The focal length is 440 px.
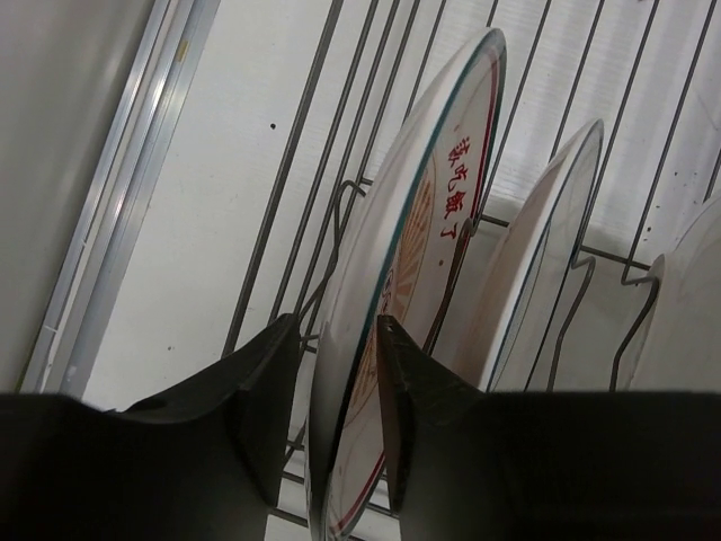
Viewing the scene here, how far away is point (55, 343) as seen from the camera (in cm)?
34.2

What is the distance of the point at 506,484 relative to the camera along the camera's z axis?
0.099 ft

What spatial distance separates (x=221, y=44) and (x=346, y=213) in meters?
0.15

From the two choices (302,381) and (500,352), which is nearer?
(500,352)

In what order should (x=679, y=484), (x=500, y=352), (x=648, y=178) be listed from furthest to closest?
(x=648, y=178), (x=500, y=352), (x=679, y=484)

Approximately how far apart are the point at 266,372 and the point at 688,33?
1.126ft

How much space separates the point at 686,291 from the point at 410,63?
21.6cm

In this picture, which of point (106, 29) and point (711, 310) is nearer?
point (711, 310)

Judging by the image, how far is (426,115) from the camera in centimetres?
10.2

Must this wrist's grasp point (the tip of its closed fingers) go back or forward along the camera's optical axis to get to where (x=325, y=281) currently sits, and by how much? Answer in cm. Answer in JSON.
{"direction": "forward", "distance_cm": 14.4}

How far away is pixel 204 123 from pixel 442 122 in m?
0.25

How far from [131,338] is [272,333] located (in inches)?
9.00

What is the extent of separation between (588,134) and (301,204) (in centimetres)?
18.8

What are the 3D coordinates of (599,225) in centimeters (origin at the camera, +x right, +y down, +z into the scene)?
(15.9, -3.1, 28.1)

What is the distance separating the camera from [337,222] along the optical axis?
0.967 feet

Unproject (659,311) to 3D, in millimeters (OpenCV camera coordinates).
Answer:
(115, 14, 164)

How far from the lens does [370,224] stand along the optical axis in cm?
10.3

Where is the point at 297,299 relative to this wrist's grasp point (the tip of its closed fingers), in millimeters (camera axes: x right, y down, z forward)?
(-31, 0, 147)

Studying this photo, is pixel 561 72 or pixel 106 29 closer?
pixel 561 72

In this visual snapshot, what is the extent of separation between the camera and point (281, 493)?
0.11 metres

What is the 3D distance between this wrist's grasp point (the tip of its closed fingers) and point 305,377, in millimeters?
155

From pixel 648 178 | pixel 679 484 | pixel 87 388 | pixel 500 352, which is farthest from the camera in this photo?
pixel 87 388

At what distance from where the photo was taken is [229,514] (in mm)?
72

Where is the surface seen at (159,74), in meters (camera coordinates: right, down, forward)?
(-0.141, -0.146, 0.320)

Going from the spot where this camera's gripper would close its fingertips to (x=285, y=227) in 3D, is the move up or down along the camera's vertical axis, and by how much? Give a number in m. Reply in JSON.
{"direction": "up", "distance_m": 0.049}

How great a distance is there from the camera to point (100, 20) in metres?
0.31

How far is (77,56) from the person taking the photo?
300mm
